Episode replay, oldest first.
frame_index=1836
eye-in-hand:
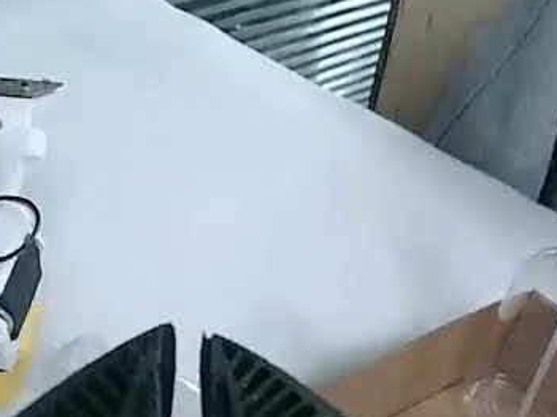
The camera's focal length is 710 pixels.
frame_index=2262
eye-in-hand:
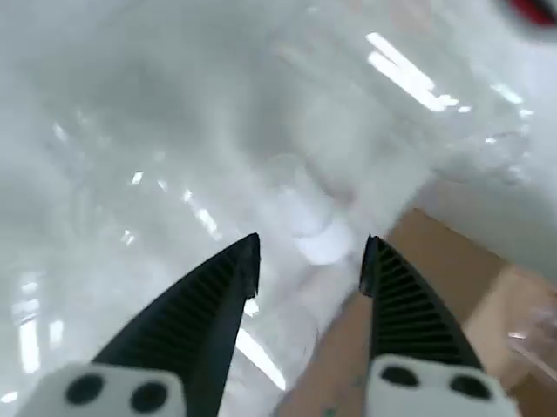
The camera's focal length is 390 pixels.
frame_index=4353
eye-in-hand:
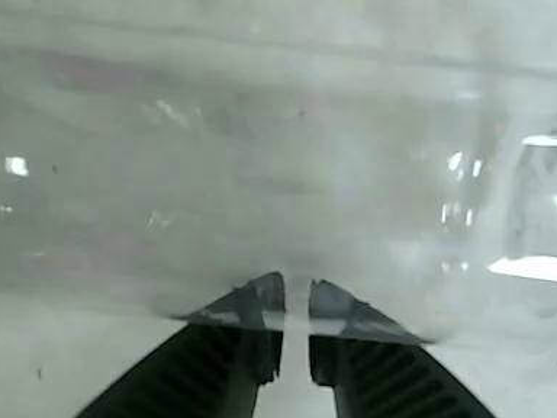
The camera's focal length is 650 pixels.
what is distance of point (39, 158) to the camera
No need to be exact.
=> Looks like 12 cm.
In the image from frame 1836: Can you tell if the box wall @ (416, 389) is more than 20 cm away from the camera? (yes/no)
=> Yes.
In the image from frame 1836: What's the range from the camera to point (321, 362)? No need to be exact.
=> Looks like 35 cm.
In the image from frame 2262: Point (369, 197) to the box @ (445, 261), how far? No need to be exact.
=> Straight line: 4 cm.
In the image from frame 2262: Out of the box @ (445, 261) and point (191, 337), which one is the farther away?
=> The box @ (445, 261).
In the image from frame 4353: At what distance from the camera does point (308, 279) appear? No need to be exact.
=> Approximately 12 cm.
